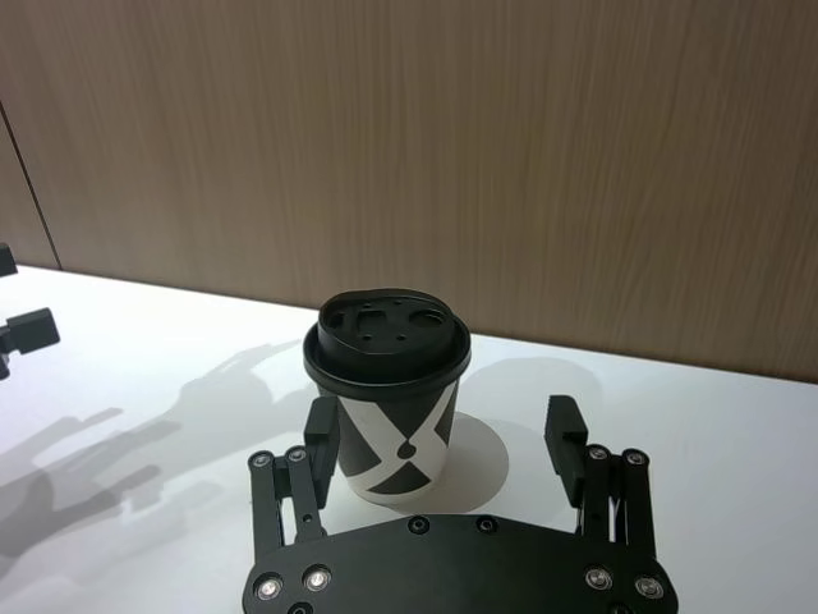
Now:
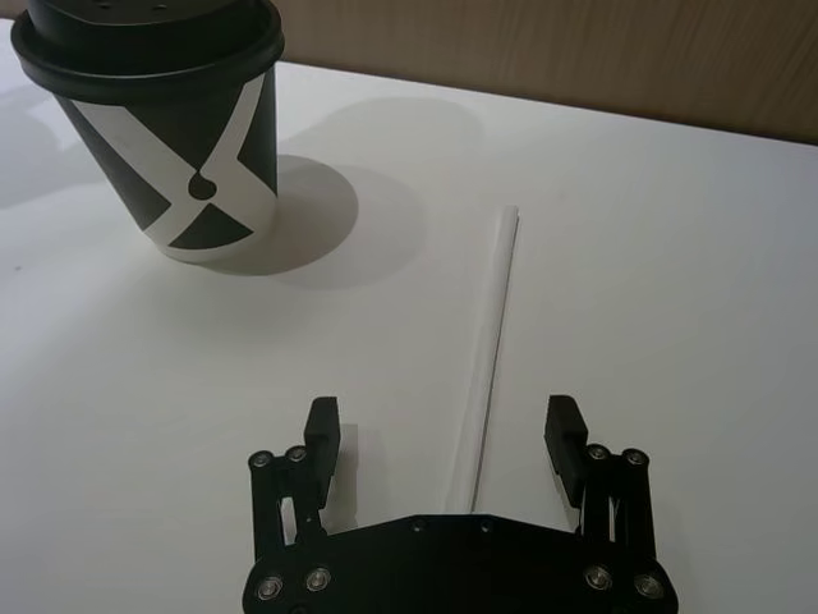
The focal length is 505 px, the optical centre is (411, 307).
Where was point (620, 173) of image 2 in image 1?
[736, 426]
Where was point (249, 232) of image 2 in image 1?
[428, 480]
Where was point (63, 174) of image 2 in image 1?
[278, 423]
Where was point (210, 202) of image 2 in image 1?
[409, 460]
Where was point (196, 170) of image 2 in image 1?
[406, 439]
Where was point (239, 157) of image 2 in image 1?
[435, 429]
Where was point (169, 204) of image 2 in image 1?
[380, 461]
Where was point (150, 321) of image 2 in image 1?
hidden
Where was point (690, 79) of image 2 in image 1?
[786, 343]
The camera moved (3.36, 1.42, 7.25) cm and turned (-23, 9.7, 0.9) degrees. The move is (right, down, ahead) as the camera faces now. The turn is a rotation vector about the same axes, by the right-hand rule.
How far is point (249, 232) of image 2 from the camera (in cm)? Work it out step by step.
In image 1: (428, 480)
Lens distortion: small
Corrected for the turn = (428, 480) rotated by (23, -9.7, -0.9) degrees = (343, 271)
Parallax in x = 343 - 249 = 94 px
Pixels from centre = 343 - 411 = -68 px
Depth = (focal length * move right - pixels from centre * move ahead) / parallax = (505 * 3.36 - (-68) * 7.25) / 94 = (1696.8 - (-493)) / 94 = 2189.8 / 94 = 23.3 cm
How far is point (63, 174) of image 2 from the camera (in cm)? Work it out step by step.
In image 1: (278, 423)
Lens distortion: small
Corrected for the turn = (278, 423) rotated by (23, -9.7, -0.9) degrees = (183, 221)
Parallax in x = 183 - 63 = 120 px
Pixels from centre = 183 - 411 = -228 px
Depth = (focal length * move right - pixels from centre * move ahead) / parallax = (505 * 3.36 - (-228) * 7.25) / 120 = (1696.8 - (-1653)) / 120 = 3349.8 / 120 = 27.9 cm
